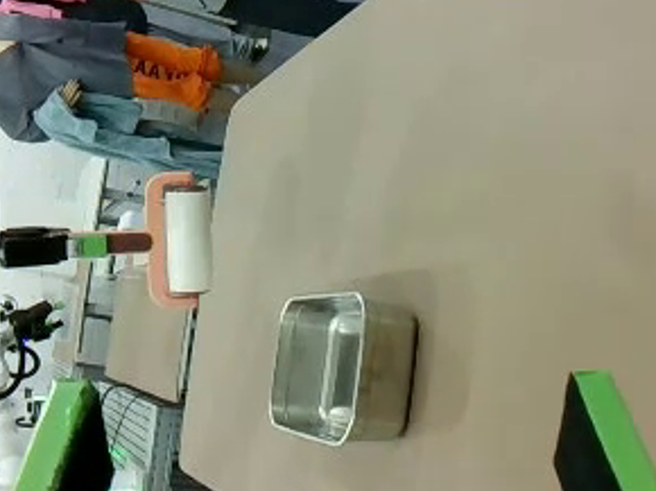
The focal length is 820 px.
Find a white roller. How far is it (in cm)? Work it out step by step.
Pixel: (186, 204)
Edges: (187, 188), (187, 293)
Size in pixels = 293 - 188 = 105 px
Actual size ≈ 10.2 cm
Distance from the camera = focal length * actual size / size in pixels = 820 * 10.2 / 105 = 79.7 cm
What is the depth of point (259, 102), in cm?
121.0
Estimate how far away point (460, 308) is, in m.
0.618
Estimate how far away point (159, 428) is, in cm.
208.8
